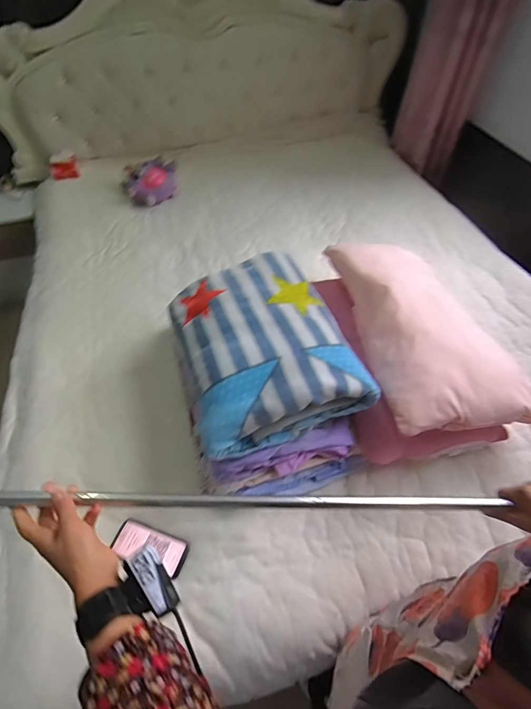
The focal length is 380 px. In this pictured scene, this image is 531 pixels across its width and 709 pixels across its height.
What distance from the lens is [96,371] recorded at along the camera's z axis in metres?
1.086

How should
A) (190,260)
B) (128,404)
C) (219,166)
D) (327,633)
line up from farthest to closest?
(219,166) > (190,260) > (128,404) > (327,633)

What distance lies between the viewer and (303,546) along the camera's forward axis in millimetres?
802

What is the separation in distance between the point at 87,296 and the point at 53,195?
58.8 centimetres

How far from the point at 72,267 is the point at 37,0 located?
0.927 m

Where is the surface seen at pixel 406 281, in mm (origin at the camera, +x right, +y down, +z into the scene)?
(373, -191, 995)

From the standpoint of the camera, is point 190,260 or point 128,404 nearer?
point 128,404

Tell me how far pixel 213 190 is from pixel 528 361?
1.275 metres

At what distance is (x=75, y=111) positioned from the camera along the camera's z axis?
4.858ft

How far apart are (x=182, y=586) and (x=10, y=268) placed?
5.403ft

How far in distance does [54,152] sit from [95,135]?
0.639 ft

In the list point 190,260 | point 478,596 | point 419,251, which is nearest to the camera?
point 478,596

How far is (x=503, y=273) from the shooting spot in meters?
1.202

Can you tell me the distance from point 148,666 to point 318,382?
0.520m

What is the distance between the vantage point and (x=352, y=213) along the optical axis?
1.440m

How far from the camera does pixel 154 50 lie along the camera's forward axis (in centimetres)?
133.8

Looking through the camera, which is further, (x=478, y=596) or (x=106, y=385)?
(x=106, y=385)

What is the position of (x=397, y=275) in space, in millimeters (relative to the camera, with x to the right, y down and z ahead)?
(346, -208, 987)

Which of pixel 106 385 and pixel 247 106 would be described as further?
pixel 247 106

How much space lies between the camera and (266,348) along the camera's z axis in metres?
0.795

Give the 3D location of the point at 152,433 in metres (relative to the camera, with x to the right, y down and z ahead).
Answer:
(-0.305, 0.214, 1.017)

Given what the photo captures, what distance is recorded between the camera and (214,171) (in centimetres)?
153.2

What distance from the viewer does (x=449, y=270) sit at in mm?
1214
